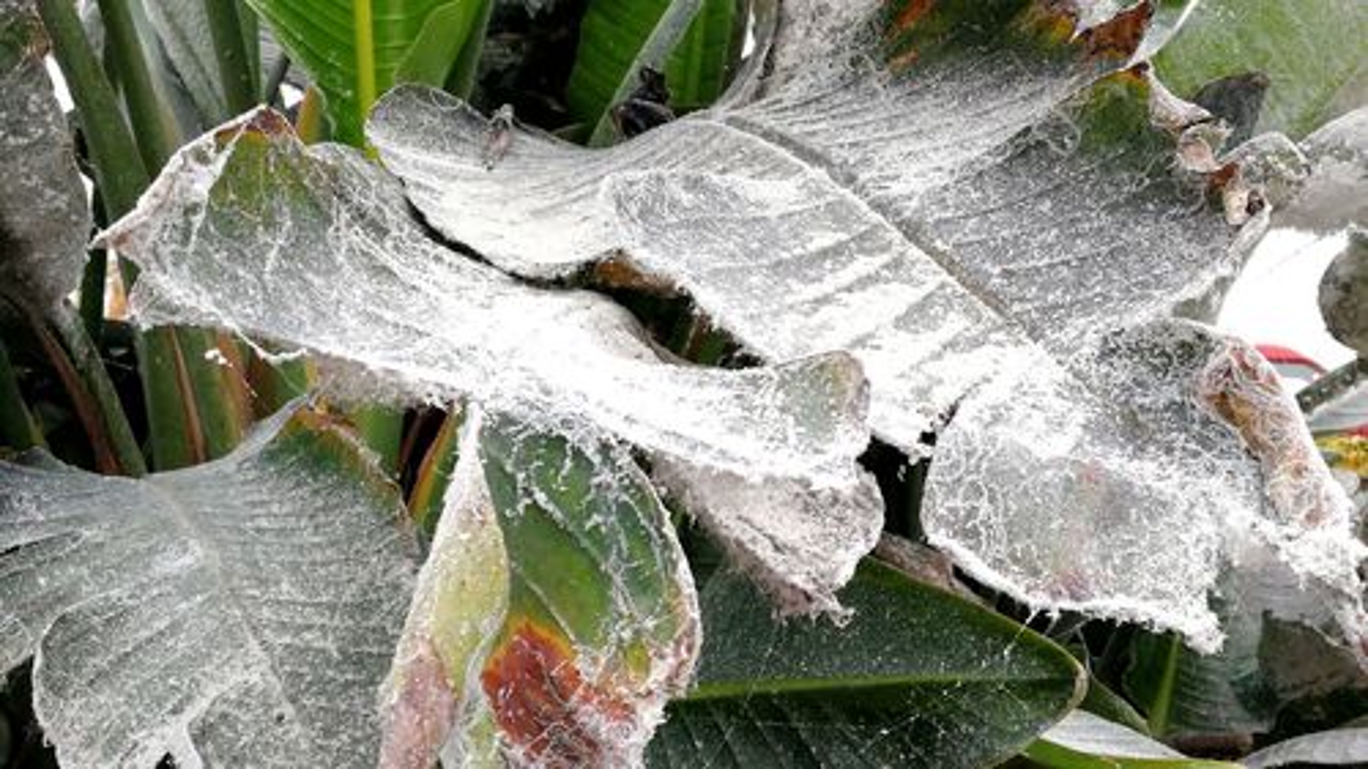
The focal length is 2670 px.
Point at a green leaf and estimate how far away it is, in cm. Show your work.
Position in the image: (543, 608)
Edge pixels: (507, 753), (586, 444)
Size in the image = √((586 - 507)² + (753 - 444)²) = 319 px
True size ≈ 15.4 cm
Distance = focal length × true size / size in the image = 2670 × 15.4 / 319 = 128.9 cm
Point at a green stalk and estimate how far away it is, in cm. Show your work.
Position in the image: (97, 392)
Edge pixels: (58, 310), (138, 477)
Size in the image = √((138 - 58)² + (477 - 310)²) = 185 px
True size ≈ 14.0 cm
Distance = focal length × true size / size in the image = 2670 × 14.0 / 185 = 202.1 cm
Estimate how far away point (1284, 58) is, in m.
2.097
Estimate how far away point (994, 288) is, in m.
1.476
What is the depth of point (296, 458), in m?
1.573
